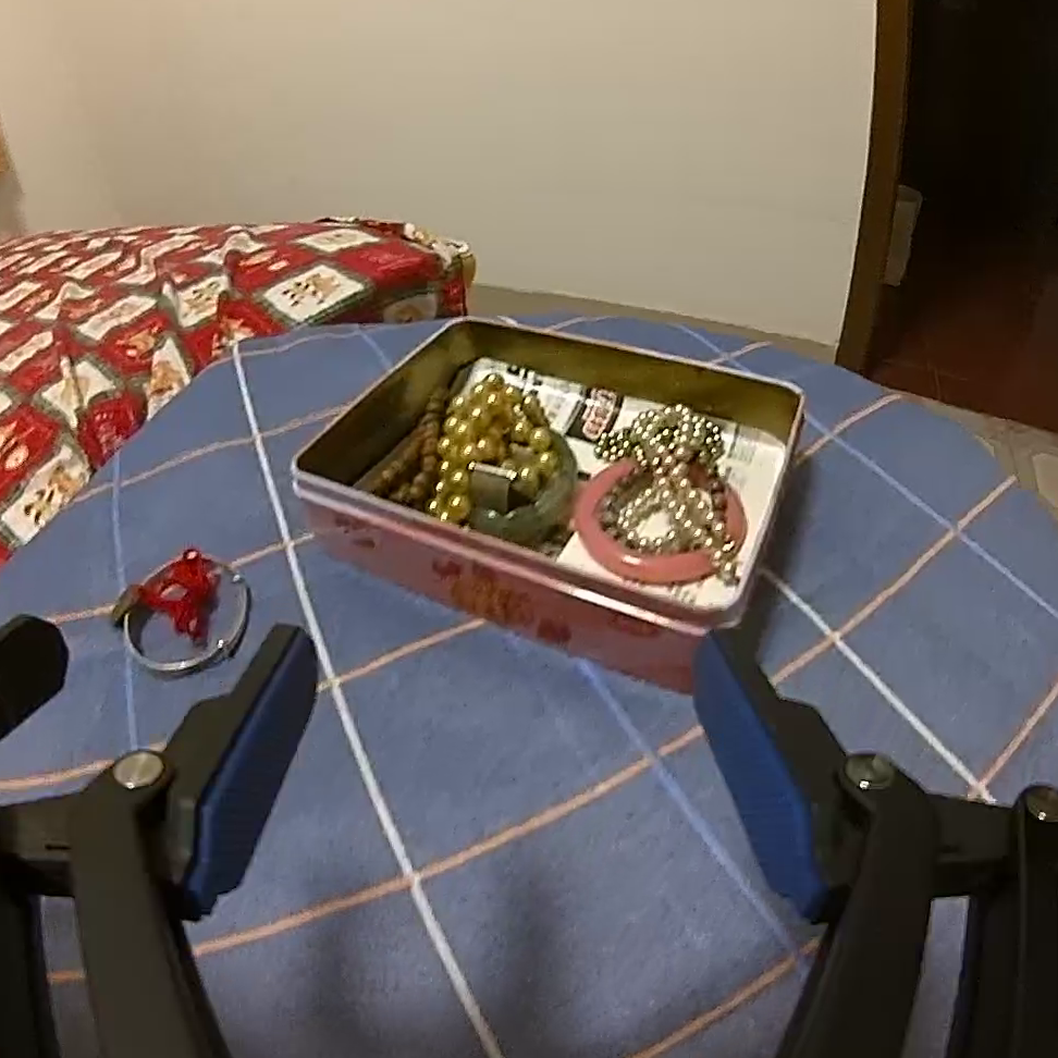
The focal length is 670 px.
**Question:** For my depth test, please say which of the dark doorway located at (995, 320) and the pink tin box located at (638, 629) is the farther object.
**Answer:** the dark doorway

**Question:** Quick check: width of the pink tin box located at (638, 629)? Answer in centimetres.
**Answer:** about 20.4 cm

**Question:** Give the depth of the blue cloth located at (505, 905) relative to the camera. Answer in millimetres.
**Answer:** about 175 mm

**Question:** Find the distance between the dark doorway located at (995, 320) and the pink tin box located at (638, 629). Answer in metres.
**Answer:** about 2.087 m

